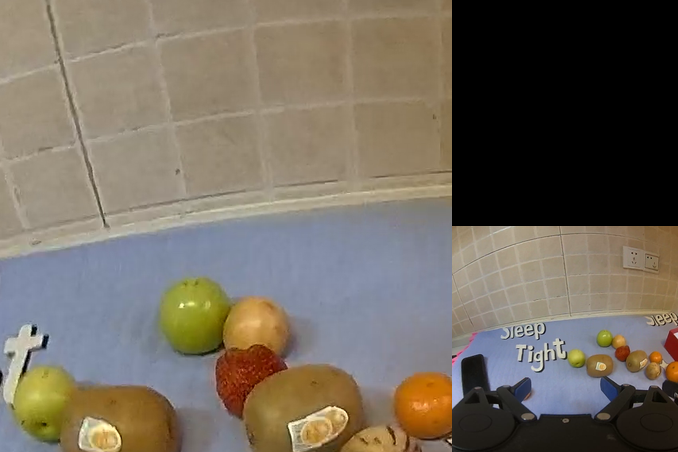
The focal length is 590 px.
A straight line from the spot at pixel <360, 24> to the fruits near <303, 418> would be 32.2 centimetres long.
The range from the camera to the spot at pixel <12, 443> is 35.3 centimetres.
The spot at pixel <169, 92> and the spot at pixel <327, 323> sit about 23.4 centimetres from each other.
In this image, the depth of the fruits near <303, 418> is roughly 28.2 centimetres.
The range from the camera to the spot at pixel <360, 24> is 45.5 centimetres.
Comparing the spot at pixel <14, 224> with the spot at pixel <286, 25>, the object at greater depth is the spot at pixel <14, 224>.
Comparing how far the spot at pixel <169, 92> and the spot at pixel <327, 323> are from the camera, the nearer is the spot at pixel <327, 323>.
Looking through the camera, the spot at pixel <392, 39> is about 46.0 centimetres away.
